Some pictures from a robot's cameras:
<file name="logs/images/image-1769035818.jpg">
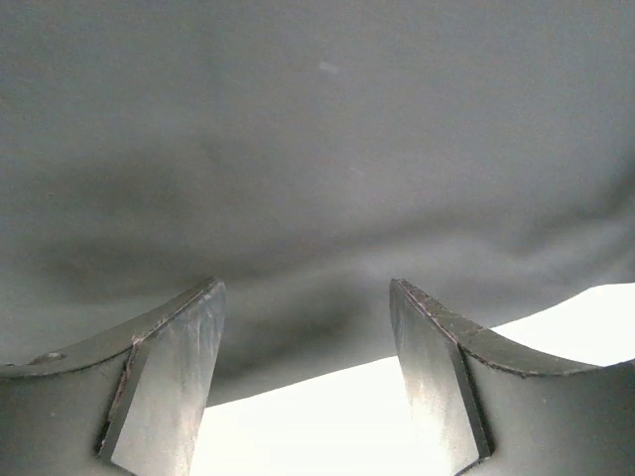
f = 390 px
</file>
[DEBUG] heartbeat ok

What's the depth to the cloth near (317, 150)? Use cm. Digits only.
16.6
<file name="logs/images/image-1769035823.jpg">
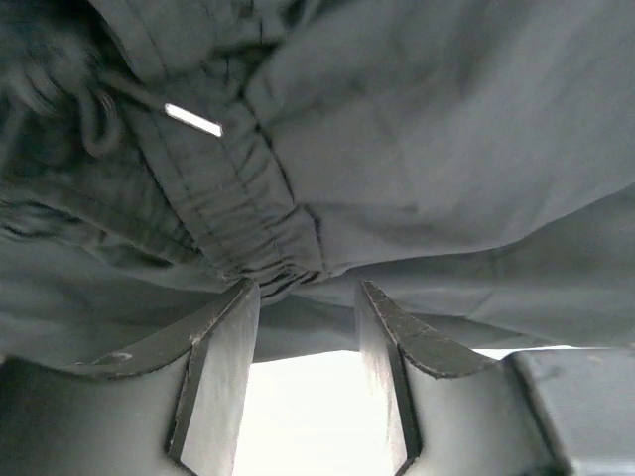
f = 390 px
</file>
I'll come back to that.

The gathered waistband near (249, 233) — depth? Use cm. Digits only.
15.7
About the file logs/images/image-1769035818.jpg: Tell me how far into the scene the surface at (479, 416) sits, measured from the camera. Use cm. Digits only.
6.5
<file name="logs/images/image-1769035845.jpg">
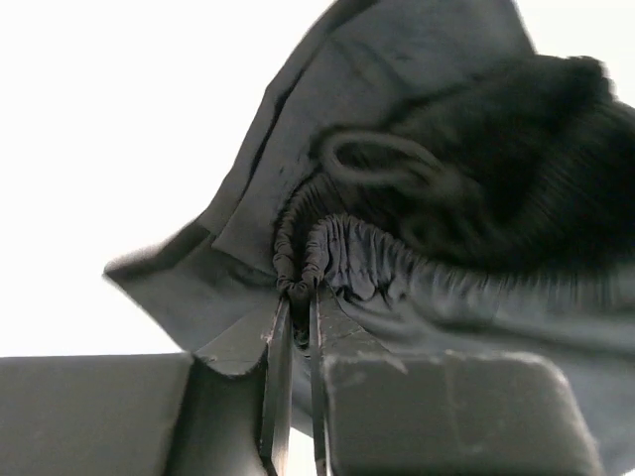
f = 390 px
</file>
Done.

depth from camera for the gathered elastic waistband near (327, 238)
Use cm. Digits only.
16.2
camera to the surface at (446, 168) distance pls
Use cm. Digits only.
16.2
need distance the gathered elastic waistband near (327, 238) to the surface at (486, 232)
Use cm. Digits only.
7.1
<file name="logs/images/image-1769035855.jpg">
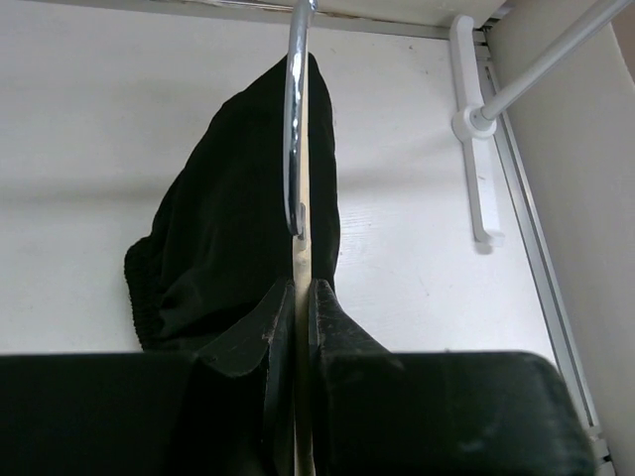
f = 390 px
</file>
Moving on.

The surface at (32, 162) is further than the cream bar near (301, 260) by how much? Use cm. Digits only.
25.2
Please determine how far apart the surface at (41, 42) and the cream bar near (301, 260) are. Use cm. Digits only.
47.1
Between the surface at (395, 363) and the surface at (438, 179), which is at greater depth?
surface at (438, 179)
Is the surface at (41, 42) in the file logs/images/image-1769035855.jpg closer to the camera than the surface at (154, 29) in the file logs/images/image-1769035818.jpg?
Nope
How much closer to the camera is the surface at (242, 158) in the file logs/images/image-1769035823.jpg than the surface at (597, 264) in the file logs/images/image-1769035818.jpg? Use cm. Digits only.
10.3
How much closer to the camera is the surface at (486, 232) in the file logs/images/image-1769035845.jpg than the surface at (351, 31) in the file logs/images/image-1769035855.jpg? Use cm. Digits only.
39.2
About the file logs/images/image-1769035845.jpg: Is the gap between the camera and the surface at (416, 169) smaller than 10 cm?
Nope
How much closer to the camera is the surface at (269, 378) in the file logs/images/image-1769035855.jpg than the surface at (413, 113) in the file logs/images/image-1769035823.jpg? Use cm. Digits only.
7.8
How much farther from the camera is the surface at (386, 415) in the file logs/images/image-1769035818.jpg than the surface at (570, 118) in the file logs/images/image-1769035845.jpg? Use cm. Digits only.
9.9
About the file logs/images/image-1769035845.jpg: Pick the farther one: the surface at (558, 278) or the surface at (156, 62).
surface at (558, 278)
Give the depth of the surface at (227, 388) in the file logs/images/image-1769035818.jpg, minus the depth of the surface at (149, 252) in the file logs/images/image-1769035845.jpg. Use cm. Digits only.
3.9
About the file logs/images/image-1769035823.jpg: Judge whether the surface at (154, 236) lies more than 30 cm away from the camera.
Nope
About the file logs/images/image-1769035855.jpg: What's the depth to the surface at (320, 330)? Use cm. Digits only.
9.1
